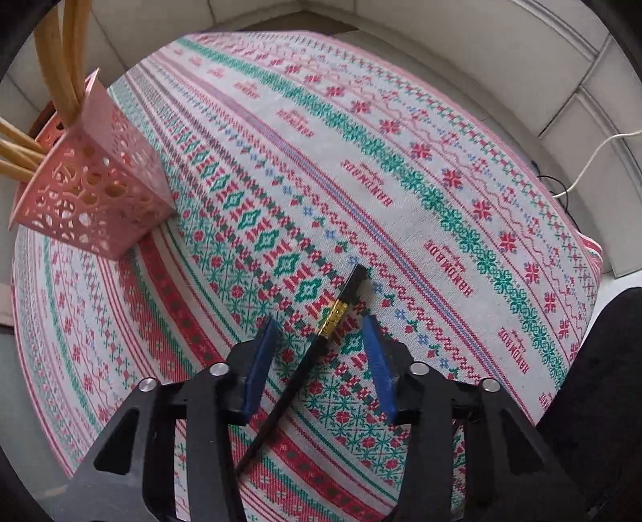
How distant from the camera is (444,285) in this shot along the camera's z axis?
12.5 centimetres

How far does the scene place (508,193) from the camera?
0.445 ft

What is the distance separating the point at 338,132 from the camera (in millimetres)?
153

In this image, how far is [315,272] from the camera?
0.13 m

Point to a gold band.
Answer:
(332,320)

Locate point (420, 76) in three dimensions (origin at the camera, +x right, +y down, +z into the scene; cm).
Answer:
(29.1, -54.4, 52.6)

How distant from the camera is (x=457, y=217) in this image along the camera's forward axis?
5.29 inches

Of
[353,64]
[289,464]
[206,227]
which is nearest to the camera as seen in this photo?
[289,464]

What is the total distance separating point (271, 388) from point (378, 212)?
11.3 centimetres

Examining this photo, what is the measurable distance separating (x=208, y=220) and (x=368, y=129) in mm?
123

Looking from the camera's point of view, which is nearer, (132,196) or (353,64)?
(132,196)

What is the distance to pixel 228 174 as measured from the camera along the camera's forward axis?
14.6 centimetres

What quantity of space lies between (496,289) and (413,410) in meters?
0.10

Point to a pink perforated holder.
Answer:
[96, 201]

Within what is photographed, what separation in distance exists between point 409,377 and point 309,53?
0.28m

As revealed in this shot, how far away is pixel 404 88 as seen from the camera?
6.51 inches

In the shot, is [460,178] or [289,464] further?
[460,178]

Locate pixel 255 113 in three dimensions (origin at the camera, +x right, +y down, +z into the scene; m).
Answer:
(-0.051, -0.117, 0.163)

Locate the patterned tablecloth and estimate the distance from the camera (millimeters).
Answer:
(361,181), 142 millimeters

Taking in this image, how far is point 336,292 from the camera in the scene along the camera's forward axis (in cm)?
12.6
